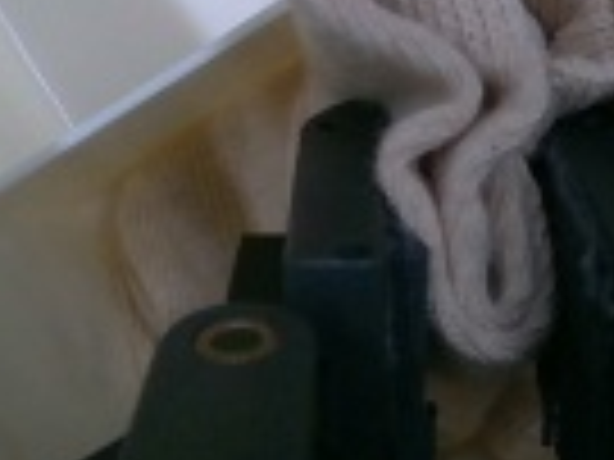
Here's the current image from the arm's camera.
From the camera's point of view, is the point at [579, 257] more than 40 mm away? yes
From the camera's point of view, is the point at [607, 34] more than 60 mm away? yes
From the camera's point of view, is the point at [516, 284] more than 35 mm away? yes
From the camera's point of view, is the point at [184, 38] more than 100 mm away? yes
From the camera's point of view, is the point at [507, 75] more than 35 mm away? yes
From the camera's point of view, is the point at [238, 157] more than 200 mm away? no
